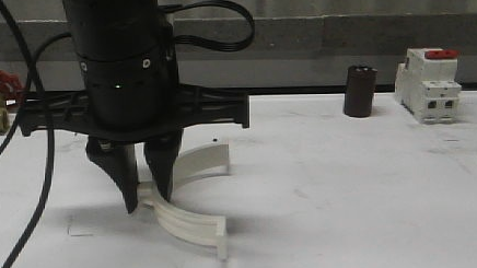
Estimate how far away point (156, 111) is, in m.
0.353
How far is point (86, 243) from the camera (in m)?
0.394
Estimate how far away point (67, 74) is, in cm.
65.5
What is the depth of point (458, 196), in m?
0.446
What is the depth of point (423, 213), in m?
0.423
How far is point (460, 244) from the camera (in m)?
0.387
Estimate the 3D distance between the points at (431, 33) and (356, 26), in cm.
8.9
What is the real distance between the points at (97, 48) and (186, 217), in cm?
13.1
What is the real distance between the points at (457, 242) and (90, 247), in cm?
26.6
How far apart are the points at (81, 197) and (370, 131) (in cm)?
30.8
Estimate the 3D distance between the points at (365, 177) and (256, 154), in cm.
10.3
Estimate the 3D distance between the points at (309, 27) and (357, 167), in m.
0.197
